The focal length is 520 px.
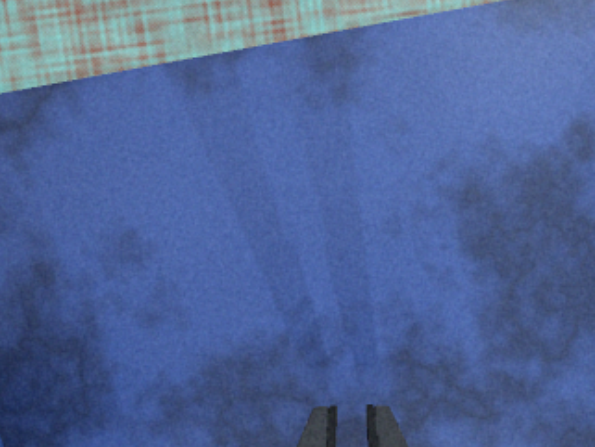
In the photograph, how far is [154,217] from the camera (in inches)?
6.08

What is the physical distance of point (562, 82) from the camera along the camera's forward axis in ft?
0.468

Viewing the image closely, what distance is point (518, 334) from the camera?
0.144 metres

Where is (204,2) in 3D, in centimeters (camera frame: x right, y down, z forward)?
(-2.6, -6.2, 15.5)

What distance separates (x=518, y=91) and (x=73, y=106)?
12.6 cm

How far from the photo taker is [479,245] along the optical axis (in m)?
0.145

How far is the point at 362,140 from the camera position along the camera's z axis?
5.84 inches

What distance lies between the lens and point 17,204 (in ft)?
0.520

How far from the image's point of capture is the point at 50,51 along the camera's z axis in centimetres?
15.9

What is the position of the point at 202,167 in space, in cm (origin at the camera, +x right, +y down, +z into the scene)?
(-2.6, -1.6, 15.3)

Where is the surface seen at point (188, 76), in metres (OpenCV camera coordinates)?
(-0.030, -0.041, 0.153)

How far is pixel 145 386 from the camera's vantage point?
0.508 feet

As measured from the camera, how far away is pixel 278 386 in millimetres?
151

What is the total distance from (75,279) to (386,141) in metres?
0.097
